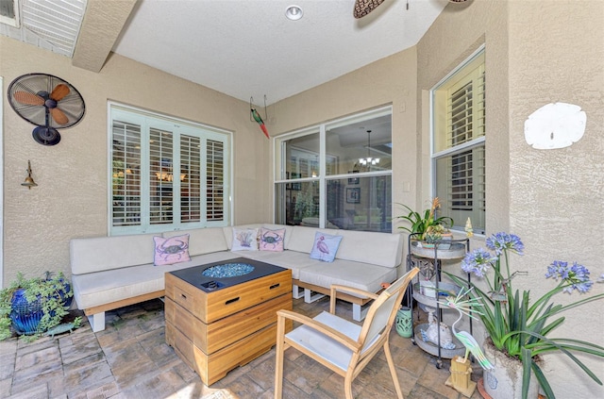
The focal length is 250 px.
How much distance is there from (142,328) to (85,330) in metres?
0.48

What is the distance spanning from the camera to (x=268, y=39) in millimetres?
2686

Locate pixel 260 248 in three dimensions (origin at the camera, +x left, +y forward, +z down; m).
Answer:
(0.61, 3.68, 0.73)

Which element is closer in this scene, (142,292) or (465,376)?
(465,376)

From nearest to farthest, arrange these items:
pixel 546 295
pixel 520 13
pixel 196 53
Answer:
1. pixel 546 295
2. pixel 520 13
3. pixel 196 53

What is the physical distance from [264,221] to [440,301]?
3.34 m

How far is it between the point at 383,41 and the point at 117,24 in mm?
2567

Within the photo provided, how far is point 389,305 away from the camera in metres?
1.32

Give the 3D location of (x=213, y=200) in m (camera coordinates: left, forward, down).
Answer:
(1.44, 4.05, 0.02)

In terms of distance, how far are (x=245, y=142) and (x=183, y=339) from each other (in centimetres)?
325

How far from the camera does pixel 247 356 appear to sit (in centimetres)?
179

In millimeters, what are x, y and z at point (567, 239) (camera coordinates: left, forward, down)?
(-1531, 1428, 228)

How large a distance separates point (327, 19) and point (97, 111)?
277 cm

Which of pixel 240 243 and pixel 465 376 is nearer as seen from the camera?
pixel 465 376

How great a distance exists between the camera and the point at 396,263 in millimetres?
2809

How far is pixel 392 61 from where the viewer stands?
3018mm

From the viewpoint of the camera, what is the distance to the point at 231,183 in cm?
421

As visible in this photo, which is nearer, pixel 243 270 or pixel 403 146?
pixel 243 270

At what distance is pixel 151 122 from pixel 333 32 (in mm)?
2614

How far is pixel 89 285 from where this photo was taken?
2.22 meters

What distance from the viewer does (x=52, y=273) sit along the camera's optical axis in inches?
102

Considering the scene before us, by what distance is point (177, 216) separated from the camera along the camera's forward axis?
3.63 m

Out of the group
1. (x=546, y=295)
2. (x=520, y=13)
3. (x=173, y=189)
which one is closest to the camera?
(x=546, y=295)
